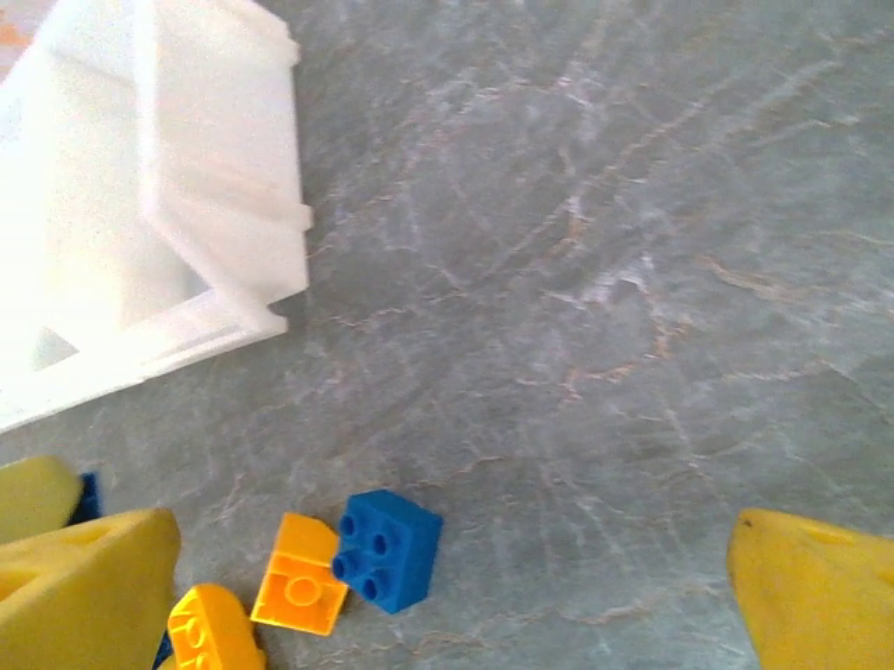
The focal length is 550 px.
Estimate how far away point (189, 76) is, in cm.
21.8
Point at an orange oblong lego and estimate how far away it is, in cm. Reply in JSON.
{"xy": [299, 599], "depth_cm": 21.3}
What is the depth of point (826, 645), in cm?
7.1
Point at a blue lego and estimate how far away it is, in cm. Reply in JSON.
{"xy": [383, 559], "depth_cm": 18.4}
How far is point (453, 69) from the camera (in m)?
0.218
